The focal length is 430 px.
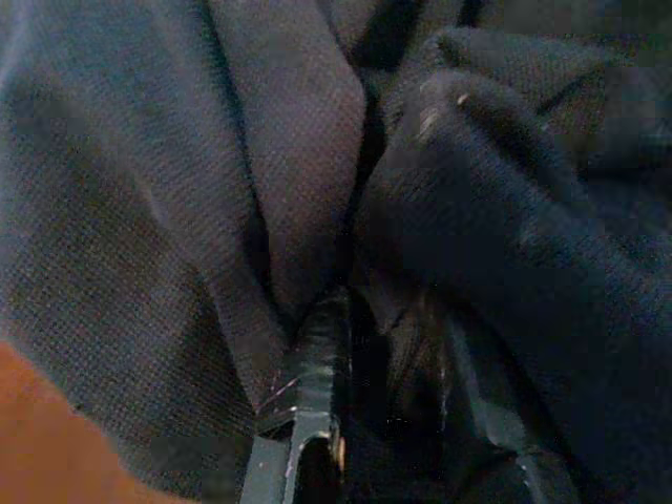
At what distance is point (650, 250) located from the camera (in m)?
0.079

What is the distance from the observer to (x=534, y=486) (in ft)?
0.197

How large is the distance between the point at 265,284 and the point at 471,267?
0.133 feet

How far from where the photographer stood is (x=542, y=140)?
68 mm

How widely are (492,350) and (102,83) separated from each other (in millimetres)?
86

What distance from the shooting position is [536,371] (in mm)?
73

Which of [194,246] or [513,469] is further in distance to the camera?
[194,246]

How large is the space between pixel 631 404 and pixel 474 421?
26 mm

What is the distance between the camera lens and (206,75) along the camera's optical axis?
0.269ft

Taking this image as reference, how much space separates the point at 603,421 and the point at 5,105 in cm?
11.9

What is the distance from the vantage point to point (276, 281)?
88 mm

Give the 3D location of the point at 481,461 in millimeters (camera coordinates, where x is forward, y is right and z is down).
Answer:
(62, 21, 31)

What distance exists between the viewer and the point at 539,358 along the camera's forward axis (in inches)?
2.83

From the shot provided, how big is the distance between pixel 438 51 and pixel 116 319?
0.080 meters

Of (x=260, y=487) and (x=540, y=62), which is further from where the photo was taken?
(x=540, y=62)

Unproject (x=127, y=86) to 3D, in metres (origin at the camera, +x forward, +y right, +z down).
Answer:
(0.080, -0.040, -0.031)

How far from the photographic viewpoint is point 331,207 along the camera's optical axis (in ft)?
0.270

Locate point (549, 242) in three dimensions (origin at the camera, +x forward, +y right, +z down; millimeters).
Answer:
(63, 31, -1)

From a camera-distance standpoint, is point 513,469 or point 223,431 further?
point 223,431

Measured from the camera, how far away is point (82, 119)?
3.20 inches
